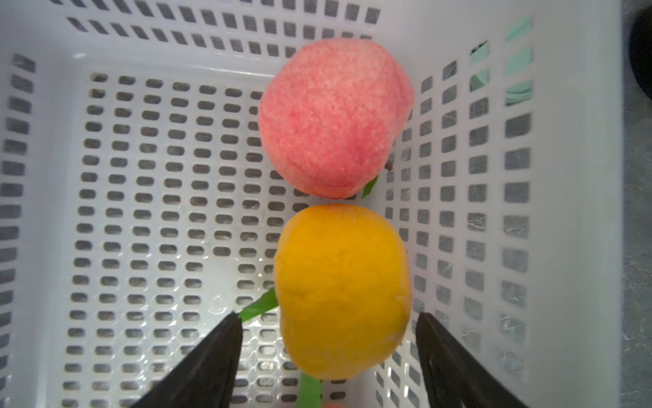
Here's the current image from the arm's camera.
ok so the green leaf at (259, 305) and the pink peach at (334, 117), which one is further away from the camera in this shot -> The green leaf
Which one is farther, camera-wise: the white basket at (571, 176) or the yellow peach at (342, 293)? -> The yellow peach
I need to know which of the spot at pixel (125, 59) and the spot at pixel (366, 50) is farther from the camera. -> The spot at pixel (125, 59)
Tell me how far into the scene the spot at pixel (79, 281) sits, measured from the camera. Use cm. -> ~13.7 cm
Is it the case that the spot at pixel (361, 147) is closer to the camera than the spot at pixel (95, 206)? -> Yep
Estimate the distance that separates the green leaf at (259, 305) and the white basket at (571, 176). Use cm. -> ~14.1 cm
